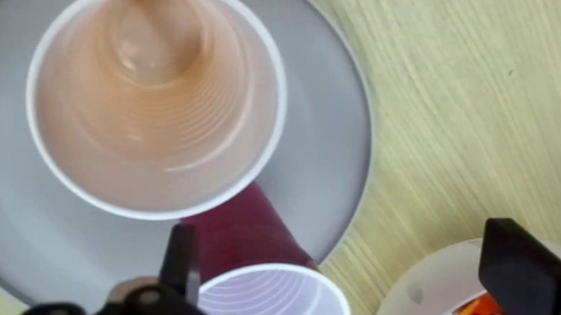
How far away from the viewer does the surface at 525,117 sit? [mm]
Roughly 378 mm.

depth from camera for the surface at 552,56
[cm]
I'd estimate 36.1 cm.

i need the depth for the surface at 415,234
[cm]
Roughly 40.4 cm.

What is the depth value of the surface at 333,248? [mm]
It's roughly 371 mm from the lens.

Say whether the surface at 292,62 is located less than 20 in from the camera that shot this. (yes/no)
Yes.

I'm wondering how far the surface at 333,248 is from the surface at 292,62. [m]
approx 0.135 m

